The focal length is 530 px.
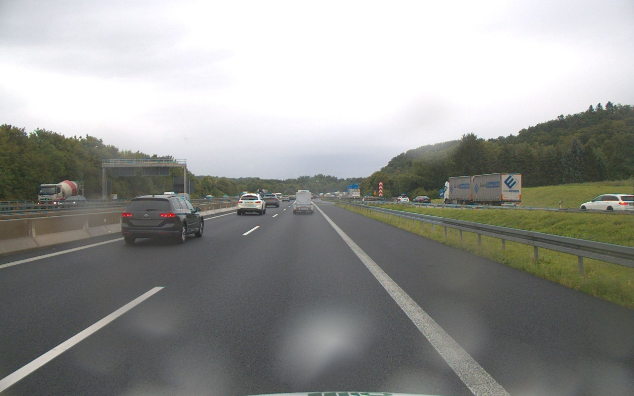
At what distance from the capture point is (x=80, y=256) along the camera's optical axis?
518 inches

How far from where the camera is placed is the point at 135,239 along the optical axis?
50.1 ft

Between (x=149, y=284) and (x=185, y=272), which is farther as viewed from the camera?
(x=185, y=272)

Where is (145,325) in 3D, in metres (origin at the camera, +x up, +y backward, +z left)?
(-1.48, -6.31, 2.09)

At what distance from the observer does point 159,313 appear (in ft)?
22.7

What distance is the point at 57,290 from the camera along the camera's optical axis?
27.9ft

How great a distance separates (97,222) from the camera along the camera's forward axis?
18.9 metres

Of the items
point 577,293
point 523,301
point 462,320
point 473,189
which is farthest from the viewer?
point 473,189

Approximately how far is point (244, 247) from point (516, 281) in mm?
8291

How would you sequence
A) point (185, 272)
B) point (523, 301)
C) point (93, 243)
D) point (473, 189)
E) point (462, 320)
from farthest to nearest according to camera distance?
point (473, 189), point (93, 243), point (185, 272), point (523, 301), point (462, 320)

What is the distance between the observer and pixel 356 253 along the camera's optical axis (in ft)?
46.4

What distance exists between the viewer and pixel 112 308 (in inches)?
283

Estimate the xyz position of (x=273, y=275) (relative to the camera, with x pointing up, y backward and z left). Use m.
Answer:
(-1.46, -10.18, 0.92)

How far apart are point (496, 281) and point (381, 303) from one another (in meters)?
3.10

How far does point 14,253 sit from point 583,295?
41.4 feet

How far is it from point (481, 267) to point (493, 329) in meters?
5.66

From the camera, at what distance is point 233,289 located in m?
8.76

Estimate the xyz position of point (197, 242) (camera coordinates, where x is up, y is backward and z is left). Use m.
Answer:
(-1.45, -17.10, 3.98)

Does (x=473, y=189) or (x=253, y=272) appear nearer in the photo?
(x=253, y=272)

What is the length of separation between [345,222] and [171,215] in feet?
55.9

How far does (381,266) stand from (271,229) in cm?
1327

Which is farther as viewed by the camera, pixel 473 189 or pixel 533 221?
pixel 473 189

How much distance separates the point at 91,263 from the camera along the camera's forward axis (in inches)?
460
